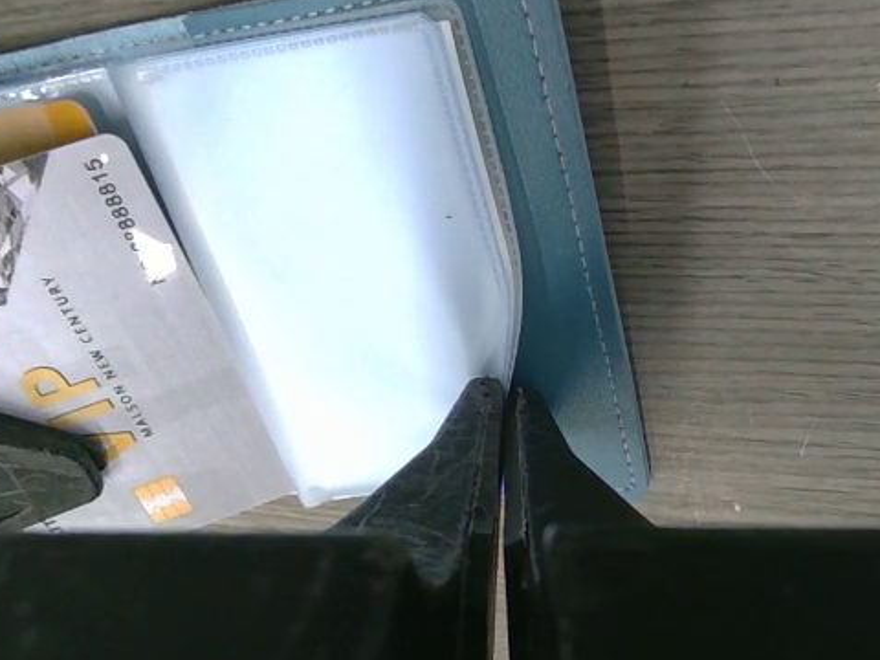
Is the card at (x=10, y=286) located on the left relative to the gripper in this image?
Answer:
Yes
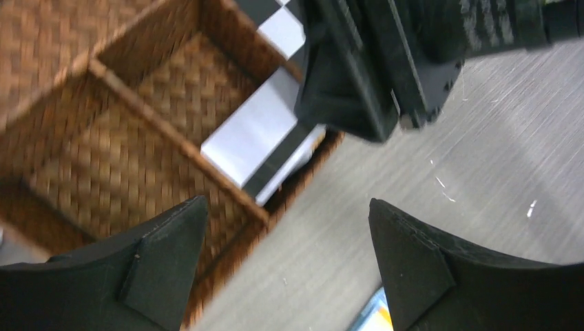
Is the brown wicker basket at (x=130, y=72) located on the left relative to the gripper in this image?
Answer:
Yes
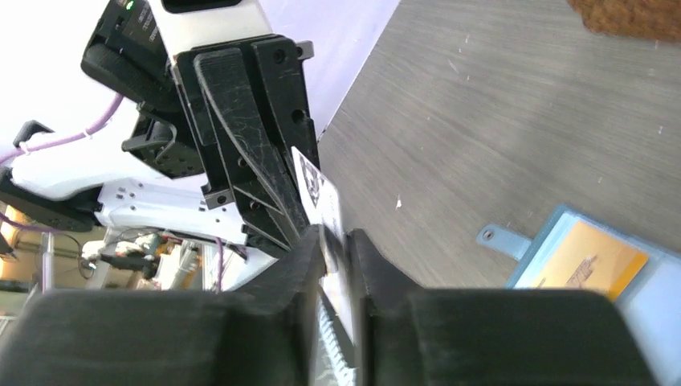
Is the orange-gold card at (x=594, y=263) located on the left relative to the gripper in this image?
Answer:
No
